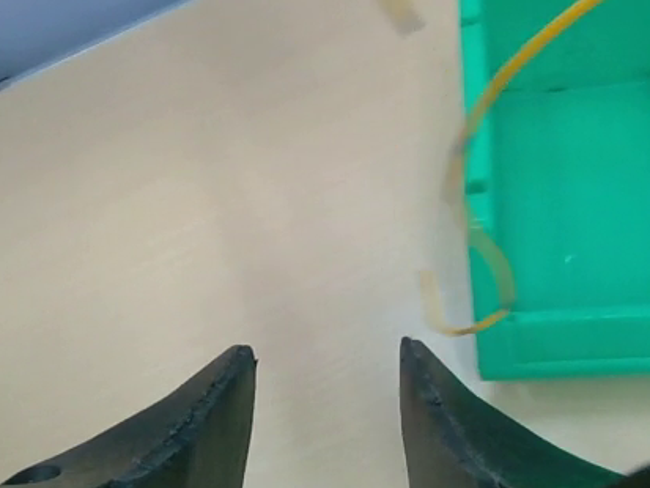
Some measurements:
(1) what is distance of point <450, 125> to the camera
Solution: around 34.6 centimetres
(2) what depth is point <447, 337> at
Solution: around 28.2 centimetres
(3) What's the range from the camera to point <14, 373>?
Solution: around 33.9 centimetres
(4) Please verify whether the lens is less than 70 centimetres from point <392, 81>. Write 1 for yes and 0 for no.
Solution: 1
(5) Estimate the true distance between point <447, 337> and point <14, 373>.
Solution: around 23.4 centimetres
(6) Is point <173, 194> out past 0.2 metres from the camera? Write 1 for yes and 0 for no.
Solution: 1
